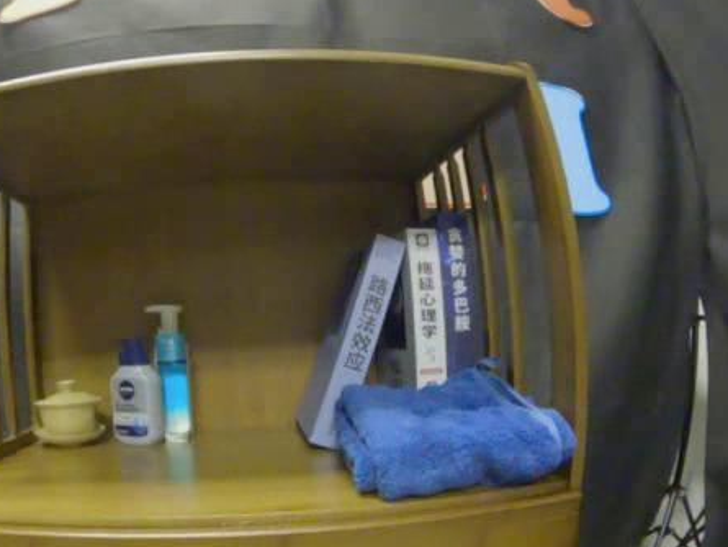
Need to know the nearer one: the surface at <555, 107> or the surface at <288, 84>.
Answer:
the surface at <288, 84>
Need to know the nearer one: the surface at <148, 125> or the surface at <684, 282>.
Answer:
the surface at <148, 125>
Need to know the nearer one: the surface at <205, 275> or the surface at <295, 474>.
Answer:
the surface at <295, 474>
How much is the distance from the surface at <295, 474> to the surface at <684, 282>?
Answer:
102.4 cm
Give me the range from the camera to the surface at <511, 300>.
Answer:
50.7 cm
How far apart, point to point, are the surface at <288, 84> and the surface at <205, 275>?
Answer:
34.8 cm
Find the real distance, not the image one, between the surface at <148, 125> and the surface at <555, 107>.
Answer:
81.5 cm
